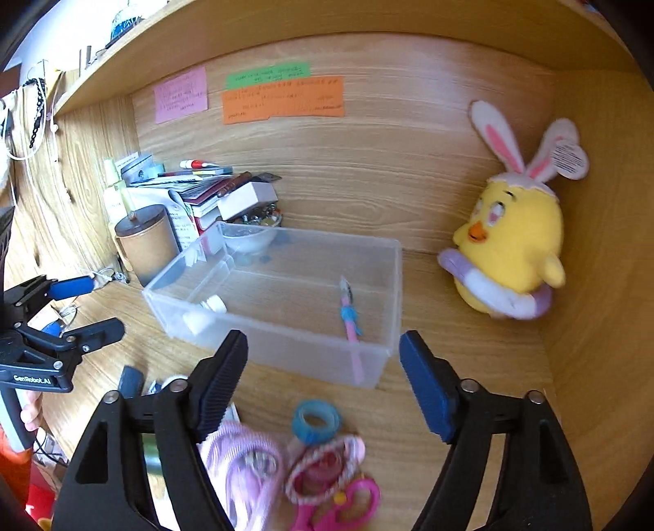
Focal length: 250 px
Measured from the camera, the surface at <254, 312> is 30.7 centimetres away.
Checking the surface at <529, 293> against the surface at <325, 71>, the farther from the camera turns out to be the surface at <325, 71>.
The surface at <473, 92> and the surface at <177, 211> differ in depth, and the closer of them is the surface at <473, 92>.
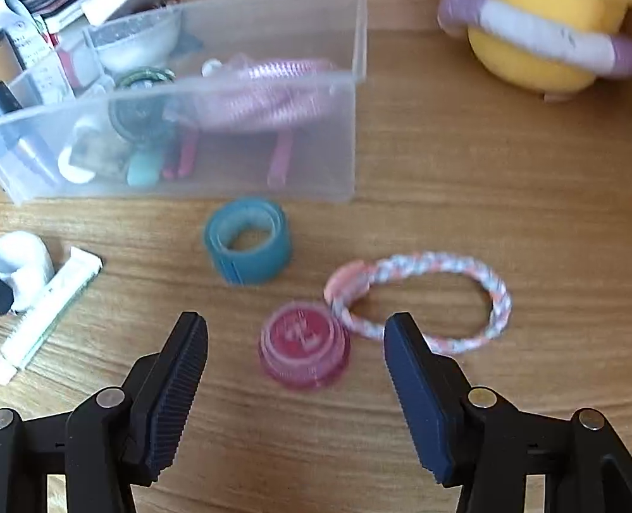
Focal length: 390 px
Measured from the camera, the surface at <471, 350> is 14.3 centimetres away.
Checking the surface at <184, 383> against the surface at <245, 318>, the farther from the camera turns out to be the surface at <245, 318>.
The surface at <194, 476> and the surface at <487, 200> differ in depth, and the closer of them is the surface at <194, 476>.
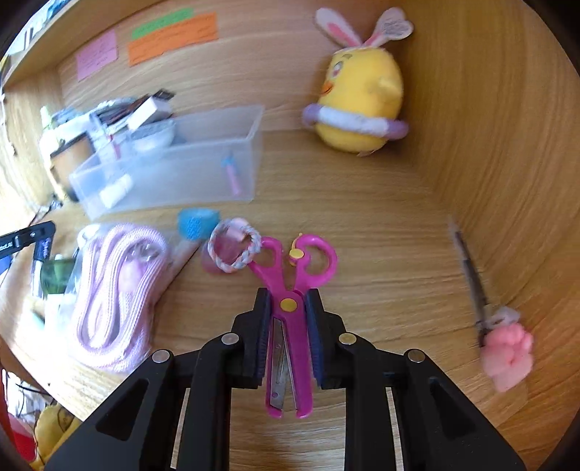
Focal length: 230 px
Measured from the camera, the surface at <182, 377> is 5.9 centimetres away.
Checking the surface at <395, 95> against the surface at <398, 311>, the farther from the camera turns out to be the surface at <395, 95>.
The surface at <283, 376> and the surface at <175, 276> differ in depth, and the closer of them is the surface at <283, 376>.
